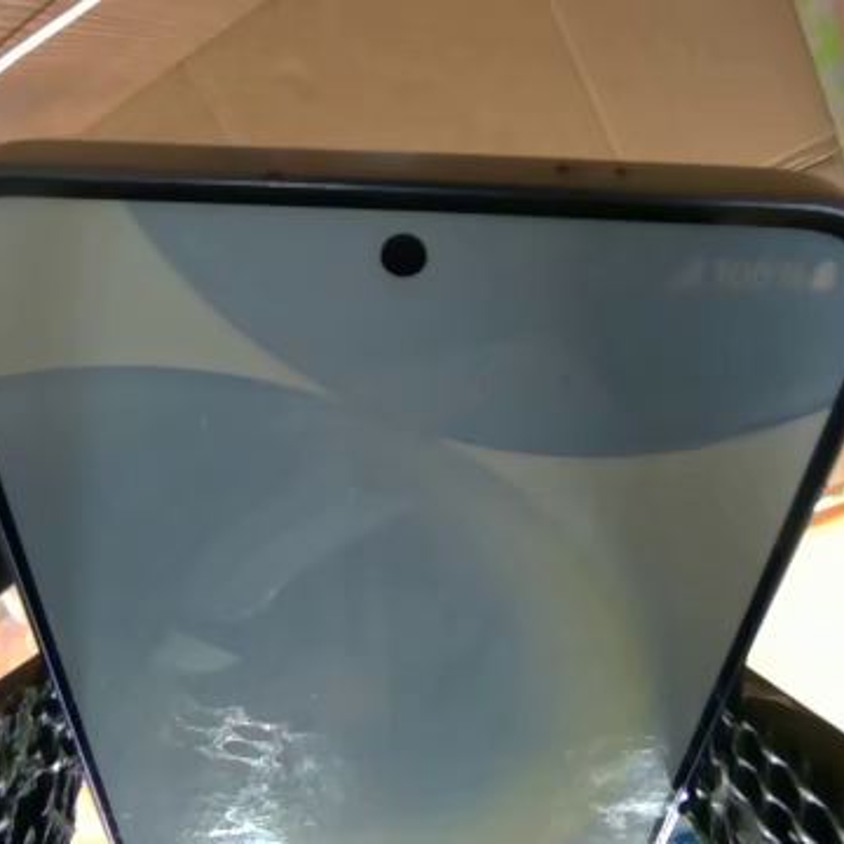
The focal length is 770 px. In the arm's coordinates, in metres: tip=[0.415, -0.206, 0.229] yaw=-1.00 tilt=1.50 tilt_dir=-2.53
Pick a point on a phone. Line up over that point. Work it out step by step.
Phone: pixel (409, 409)
Spot straight below the gripper: (395, 693)
Offset right in the image ≈ 0.023 m
Offset up in the image ≈ 0.014 m
Image right, in the arm's axes = (cos(yaw), sin(yaw)) = (cos(-1.00), sin(-1.00)) = (0.540, -0.841)
Image up, in the arm's axes = (-sin(yaw), cos(yaw)) = (0.841, 0.540)
Move = offset right · image right + offset up · image up = 0.023 · (0.540, -0.841) + 0.014 · (0.841, 0.540) = (0.024, -0.012) m
Target = tip + move = (0.415, -0.206) + (0.024, -0.012) = (0.439, -0.218) m
Distance to move = √(0.024² + (-0.012)²) = 0.027 m
Lined up already (within 0.02 m)? 0.027 ≥ 0.02, so no
